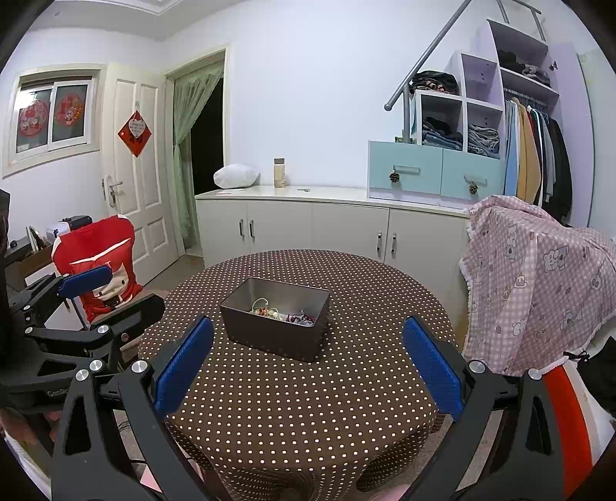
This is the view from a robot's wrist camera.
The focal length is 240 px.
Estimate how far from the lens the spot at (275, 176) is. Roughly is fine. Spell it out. One hundred fifty centimetres
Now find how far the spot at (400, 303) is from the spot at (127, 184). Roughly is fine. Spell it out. Two hundred four centimetres
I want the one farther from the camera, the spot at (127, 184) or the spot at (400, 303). The spot at (127, 184)
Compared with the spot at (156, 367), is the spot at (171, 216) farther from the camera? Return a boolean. True
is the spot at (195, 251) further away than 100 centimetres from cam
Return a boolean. True
